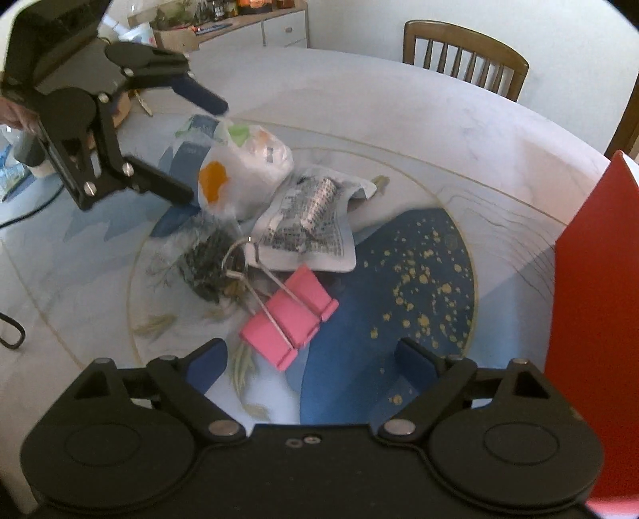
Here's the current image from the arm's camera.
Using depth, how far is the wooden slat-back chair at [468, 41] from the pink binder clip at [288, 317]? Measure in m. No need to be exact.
1.09 metres
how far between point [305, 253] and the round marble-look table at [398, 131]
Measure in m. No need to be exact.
0.19 metres
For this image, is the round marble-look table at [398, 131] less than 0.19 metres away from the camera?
no
